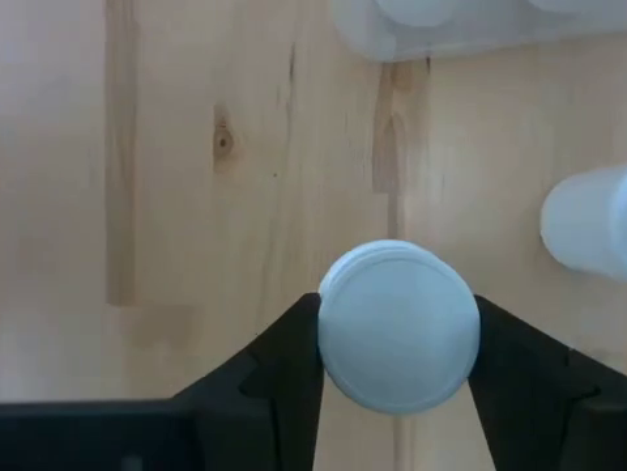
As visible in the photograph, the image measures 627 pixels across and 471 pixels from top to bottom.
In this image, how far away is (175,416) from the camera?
0.121 ft

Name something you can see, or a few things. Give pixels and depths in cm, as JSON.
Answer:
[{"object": "white cap", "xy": [332, 329], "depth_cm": 9.1}]

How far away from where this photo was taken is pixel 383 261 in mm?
92

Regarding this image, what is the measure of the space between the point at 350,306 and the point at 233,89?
0.12 m

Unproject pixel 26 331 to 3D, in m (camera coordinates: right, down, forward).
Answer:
(-0.119, 0.040, 0.188)

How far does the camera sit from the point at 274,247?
178 mm

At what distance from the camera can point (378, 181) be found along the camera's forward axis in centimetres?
17.4

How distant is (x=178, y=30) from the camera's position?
0.596 ft

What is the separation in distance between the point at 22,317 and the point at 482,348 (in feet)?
0.61

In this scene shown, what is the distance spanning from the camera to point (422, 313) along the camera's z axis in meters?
0.09

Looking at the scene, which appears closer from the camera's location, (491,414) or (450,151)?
(491,414)

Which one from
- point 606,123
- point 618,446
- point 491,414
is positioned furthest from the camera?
point 606,123

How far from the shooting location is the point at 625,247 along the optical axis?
0.386 feet

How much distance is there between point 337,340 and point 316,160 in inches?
3.98

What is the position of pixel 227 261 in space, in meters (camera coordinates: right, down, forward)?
(-0.035, 0.011, 0.180)

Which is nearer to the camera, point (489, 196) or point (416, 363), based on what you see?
point (416, 363)

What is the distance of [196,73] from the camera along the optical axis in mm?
181
